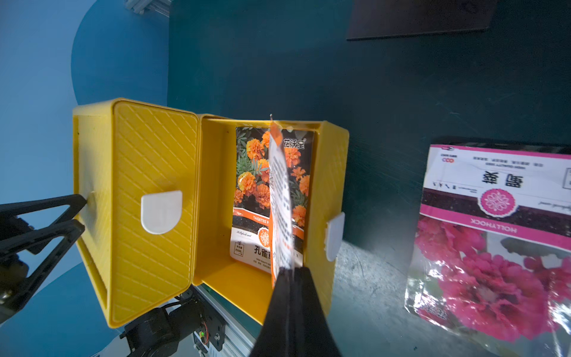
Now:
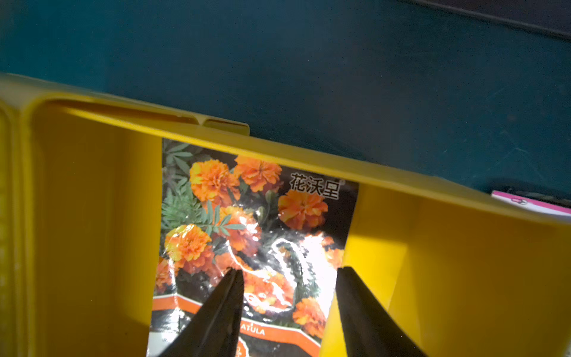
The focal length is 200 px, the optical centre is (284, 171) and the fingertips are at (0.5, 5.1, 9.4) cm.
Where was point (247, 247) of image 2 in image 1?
[269, 179]
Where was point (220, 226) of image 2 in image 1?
[258, 170]
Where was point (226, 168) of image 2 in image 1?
[259, 141]
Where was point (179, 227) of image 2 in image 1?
[243, 173]
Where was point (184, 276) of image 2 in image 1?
[245, 198]
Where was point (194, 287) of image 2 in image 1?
[249, 203]
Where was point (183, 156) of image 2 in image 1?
[243, 139]
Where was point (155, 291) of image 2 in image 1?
[234, 207]
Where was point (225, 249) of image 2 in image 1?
[261, 182]
